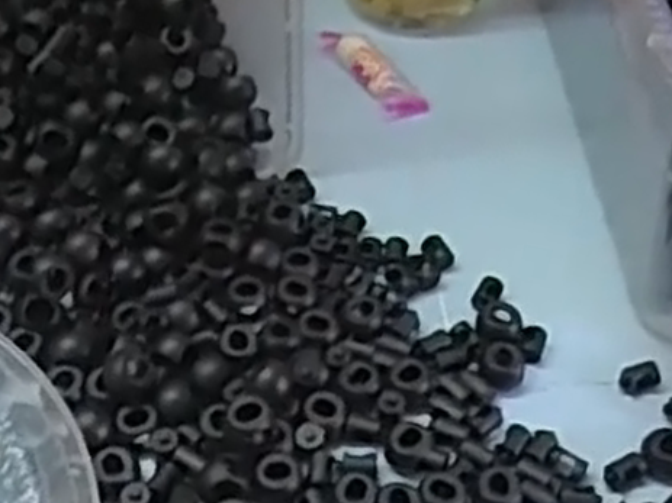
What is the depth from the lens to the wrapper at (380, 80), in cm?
53.2
